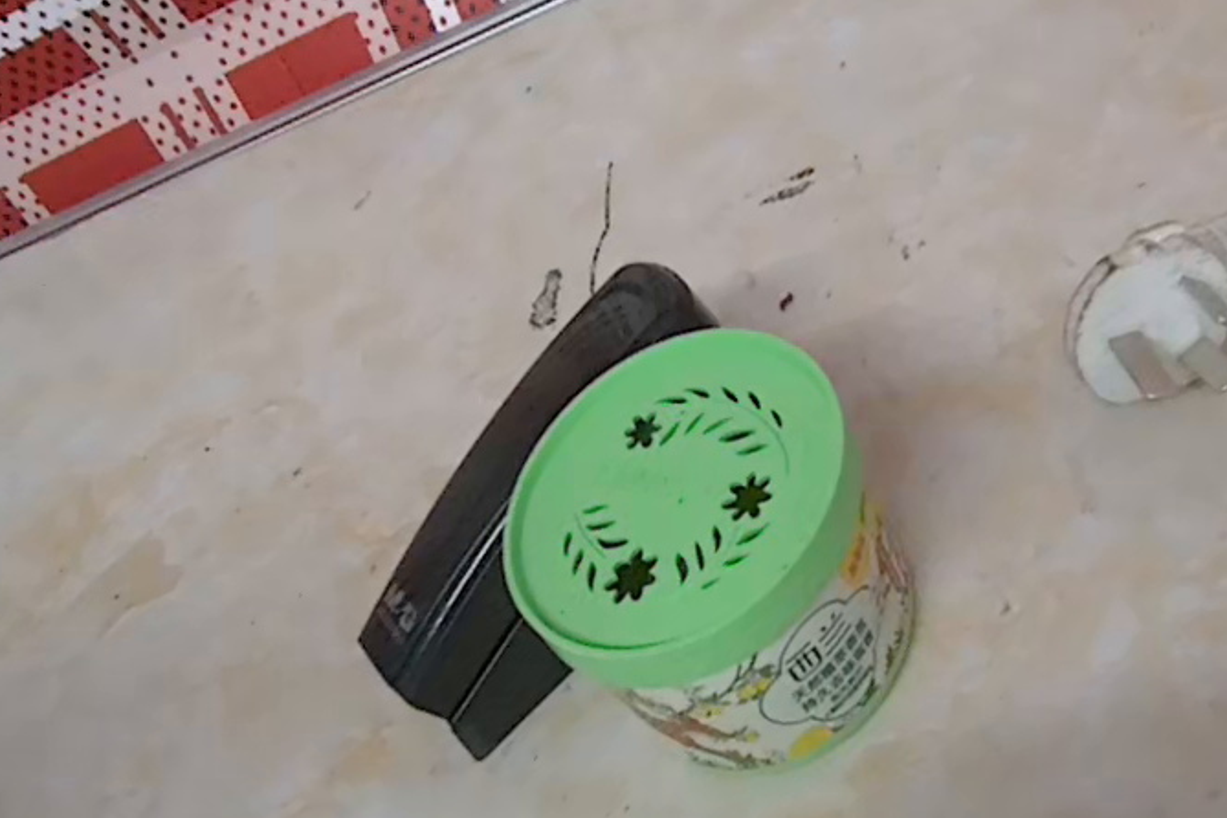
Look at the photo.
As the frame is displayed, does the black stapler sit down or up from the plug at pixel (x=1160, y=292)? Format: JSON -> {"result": "down"}
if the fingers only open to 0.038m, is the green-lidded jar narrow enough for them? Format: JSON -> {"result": false}
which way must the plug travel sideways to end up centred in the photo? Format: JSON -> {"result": "left"}
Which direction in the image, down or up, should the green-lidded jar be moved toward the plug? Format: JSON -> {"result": "up"}
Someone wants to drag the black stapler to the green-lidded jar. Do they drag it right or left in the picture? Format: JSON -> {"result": "right"}
